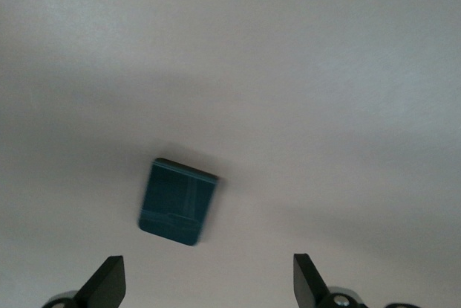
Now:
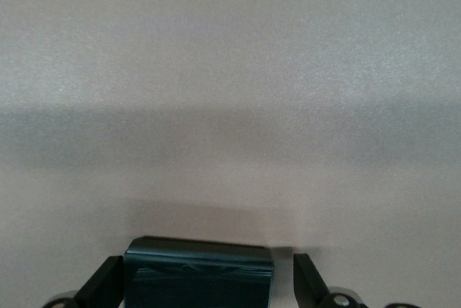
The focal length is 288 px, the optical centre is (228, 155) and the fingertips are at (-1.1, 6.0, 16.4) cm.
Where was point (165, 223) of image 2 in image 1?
[174, 154]
